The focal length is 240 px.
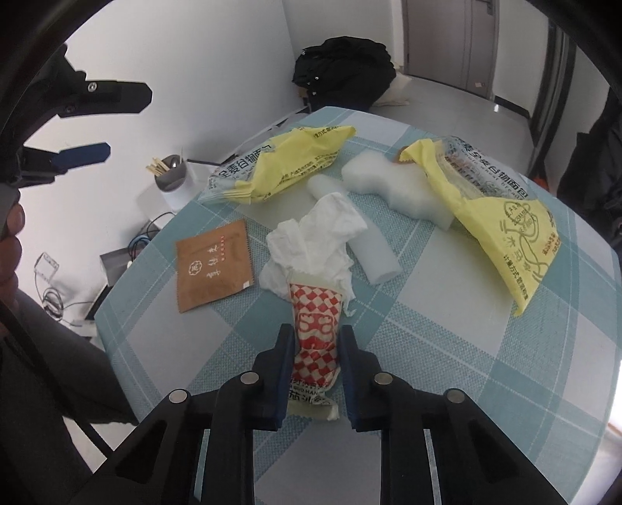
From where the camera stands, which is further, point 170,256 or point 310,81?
point 310,81

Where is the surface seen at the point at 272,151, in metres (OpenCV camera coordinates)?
(-0.033, -0.087, 0.159)

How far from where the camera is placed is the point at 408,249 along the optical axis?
150mm

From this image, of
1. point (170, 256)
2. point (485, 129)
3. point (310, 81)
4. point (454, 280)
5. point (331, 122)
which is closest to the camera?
point (454, 280)

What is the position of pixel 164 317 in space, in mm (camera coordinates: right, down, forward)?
(-113, 36, 149)

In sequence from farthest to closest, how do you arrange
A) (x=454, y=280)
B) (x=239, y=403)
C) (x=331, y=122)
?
(x=331, y=122)
(x=454, y=280)
(x=239, y=403)

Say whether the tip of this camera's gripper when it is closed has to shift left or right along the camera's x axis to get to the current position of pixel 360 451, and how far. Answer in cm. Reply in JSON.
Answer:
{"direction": "right", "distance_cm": 2.1}

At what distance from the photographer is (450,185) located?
4.89 inches

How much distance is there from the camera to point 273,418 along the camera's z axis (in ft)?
0.209

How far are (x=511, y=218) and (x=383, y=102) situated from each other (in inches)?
54.78

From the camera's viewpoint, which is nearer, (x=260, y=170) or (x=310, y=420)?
(x=310, y=420)

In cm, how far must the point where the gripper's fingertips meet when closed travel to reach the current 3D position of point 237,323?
5.3

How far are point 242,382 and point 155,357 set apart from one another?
0.363 ft

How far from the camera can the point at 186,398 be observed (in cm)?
6.3

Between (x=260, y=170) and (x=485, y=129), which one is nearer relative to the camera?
(x=260, y=170)

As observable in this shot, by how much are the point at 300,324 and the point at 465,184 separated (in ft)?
0.435

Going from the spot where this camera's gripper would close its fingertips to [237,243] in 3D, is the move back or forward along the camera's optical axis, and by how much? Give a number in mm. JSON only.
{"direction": "forward", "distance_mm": 40}

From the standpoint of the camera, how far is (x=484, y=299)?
0.124 metres

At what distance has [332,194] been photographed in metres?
0.145

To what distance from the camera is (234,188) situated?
0.502 feet

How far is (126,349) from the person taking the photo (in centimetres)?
13.8

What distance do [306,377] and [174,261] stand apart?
0.471 ft

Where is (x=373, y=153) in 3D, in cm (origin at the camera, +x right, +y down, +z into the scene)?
(4.4, -9.2, 16.9)

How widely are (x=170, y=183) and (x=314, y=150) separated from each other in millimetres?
623

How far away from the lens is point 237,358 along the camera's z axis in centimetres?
13.0

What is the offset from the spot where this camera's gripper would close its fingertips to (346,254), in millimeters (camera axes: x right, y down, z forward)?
(16, -46, 16)

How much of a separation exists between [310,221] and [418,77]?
7.981ft
